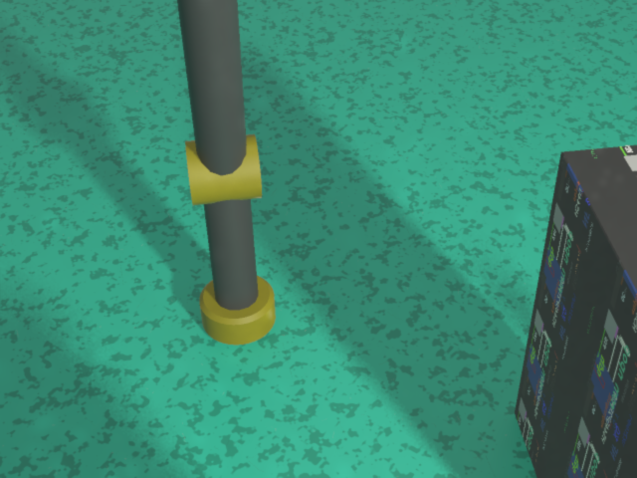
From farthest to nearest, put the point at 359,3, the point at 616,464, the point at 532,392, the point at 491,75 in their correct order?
the point at 359,3, the point at 491,75, the point at 532,392, the point at 616,464

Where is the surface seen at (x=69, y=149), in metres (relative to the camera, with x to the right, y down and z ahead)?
(-0.296, -0.106, 1.164)

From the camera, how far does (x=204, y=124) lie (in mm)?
753

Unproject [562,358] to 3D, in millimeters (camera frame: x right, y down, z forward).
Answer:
(177, 86, 709)

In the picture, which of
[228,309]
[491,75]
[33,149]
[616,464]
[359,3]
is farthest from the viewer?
[359,3]

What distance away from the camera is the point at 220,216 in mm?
834

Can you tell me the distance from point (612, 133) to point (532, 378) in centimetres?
48.2

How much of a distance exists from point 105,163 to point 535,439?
1.977ft

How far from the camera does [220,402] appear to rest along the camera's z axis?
0.871 metres

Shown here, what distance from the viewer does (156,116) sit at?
3.983 feet

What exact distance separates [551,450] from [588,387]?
0.115m

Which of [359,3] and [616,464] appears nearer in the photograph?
[616,464]

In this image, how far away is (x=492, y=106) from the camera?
121.7 cm

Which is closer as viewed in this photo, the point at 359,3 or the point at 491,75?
the point at 491,75

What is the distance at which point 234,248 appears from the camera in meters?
0.858

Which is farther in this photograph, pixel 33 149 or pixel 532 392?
pixel 33 149

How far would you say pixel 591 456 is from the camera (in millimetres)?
668

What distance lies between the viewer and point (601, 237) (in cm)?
61.0

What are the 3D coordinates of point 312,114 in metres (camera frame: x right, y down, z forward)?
(-0.008, -0.155, 1.211)

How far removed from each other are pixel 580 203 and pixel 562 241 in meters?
0.049

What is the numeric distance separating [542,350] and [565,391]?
0.052 metres

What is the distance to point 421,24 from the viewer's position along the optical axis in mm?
1374

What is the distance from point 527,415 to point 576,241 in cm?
21.7
